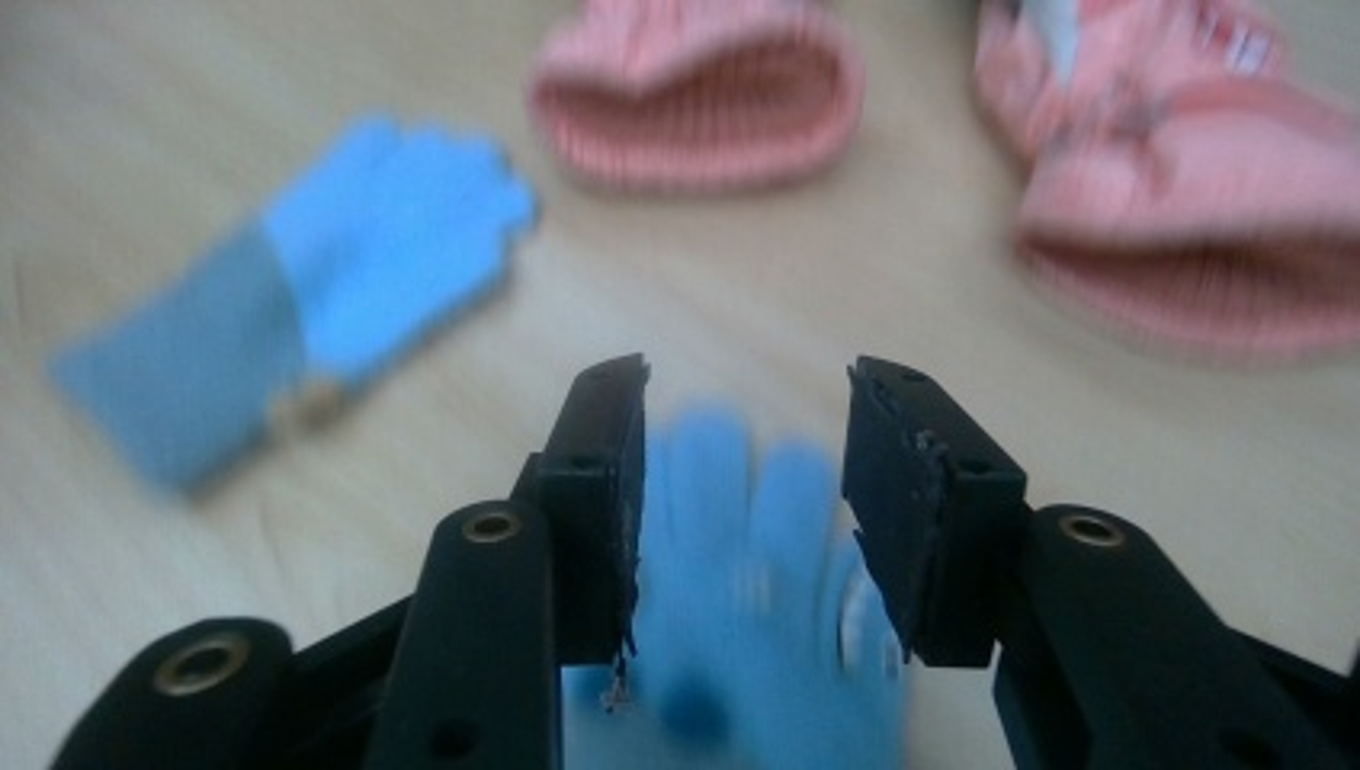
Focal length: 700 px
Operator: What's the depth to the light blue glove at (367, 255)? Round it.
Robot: 20 centimetres, roughly.
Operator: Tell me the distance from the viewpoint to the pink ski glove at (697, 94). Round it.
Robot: The camera is 21 centimetres from the pink ski glove at (697, 94).
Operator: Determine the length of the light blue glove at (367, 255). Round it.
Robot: That's around 13 centimetres.
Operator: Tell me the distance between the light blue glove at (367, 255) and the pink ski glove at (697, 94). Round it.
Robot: They're about 11 centimetres apart.
